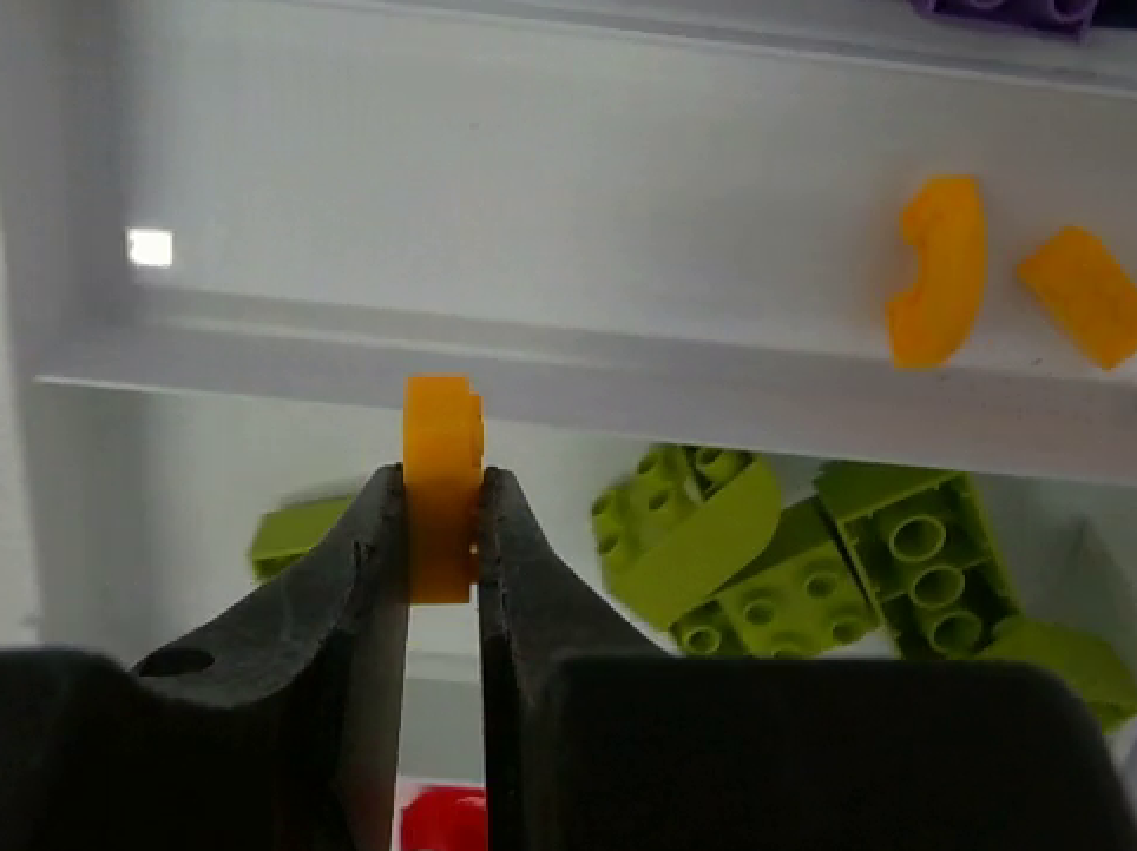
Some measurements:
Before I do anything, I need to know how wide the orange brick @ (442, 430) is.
Around 1 centimetre across.

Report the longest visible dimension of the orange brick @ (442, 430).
3 centimetres end to end.

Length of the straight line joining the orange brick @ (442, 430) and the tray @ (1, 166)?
Approximately 10 centimetres.

